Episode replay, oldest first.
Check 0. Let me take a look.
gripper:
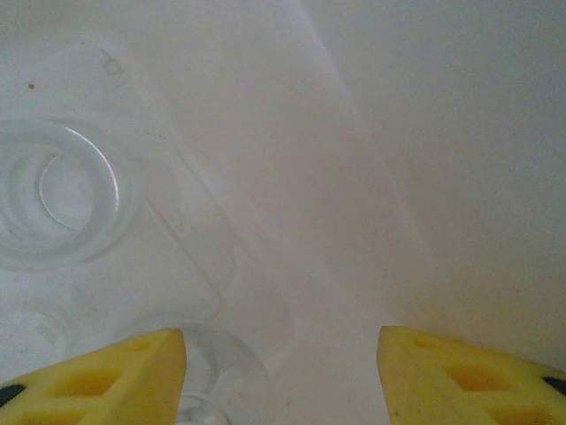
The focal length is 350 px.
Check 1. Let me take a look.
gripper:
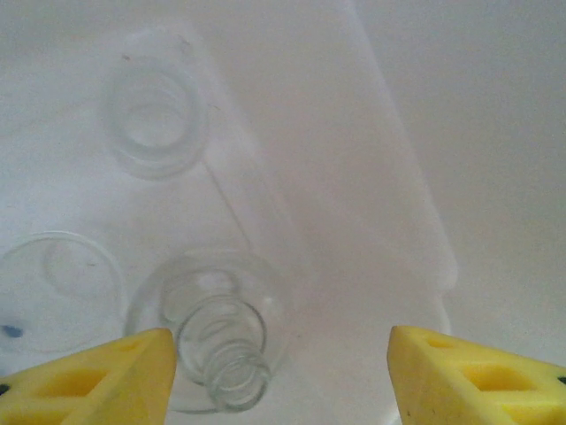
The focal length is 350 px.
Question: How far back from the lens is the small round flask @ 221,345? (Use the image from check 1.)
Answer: 21.2 centimeters.

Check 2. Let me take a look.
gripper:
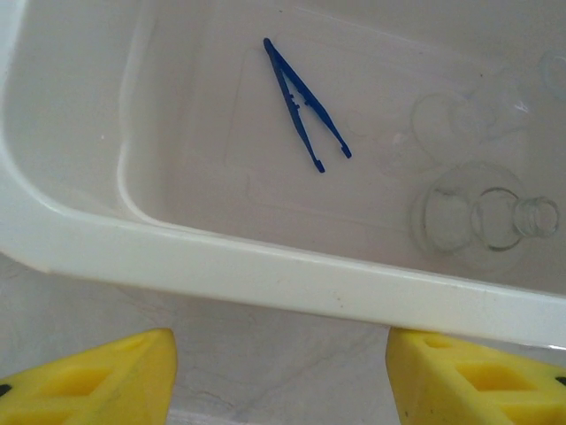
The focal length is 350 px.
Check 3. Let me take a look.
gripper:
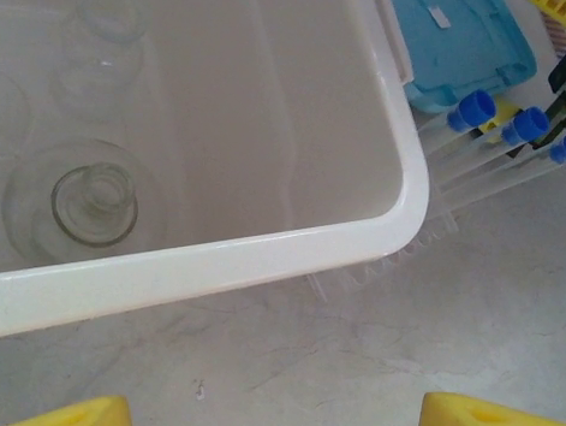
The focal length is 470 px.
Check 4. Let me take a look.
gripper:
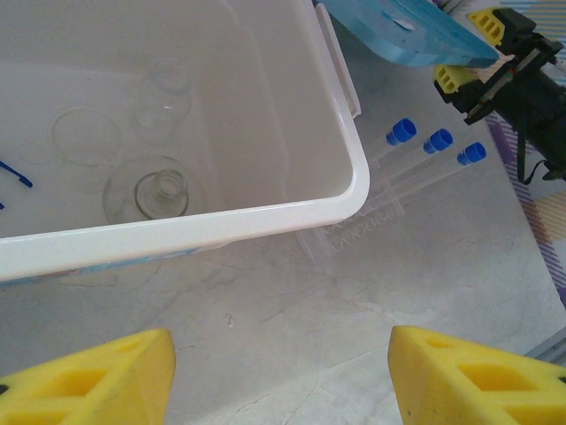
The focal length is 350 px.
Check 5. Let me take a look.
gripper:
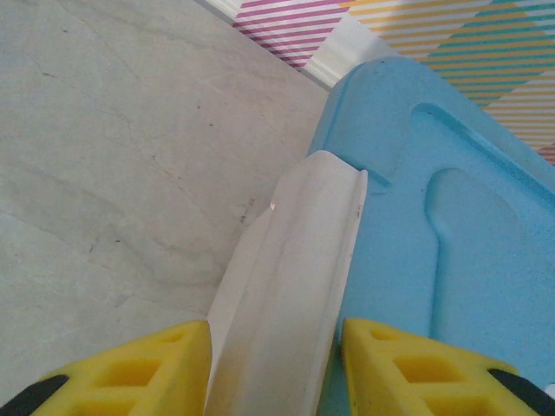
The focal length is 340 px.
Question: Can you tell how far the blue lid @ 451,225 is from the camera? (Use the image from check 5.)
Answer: The camera is 13.7 centimeters from the blue lid @ 451,225.

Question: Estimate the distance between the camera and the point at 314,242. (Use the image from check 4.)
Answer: Estimated at 38.4 centimeters.

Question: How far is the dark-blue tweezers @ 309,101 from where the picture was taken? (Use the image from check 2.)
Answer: The dark-blue tweezers @ 309,101 sit about 26.3 centimeters away.

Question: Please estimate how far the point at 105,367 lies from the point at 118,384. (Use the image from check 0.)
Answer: About 0.9 centimeters apart.

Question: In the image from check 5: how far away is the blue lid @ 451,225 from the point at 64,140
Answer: ~25.2 centimeters

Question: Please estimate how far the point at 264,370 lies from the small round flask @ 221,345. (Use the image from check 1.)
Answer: Around 3.4 centimeters, point to point.

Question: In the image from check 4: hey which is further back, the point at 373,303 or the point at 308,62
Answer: Probably the point at 373,303.

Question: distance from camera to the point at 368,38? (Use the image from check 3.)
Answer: About 18.5 centimeters.

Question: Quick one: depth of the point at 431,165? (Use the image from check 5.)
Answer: Close to 14.1 centimeters.

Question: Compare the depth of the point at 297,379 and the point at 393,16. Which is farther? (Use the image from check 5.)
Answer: The point at 393,16, I'd say.

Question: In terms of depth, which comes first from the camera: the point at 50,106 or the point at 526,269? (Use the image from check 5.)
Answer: The point at 526,269 is nearer.

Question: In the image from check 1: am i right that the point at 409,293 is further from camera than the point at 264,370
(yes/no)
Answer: yes

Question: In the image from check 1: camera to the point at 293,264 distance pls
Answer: Around 22.5 centimeters.

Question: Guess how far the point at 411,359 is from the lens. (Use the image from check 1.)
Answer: Depth: 7.8 centimeters.

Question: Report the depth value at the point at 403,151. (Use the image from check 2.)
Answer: That's 27.8 centimeters.

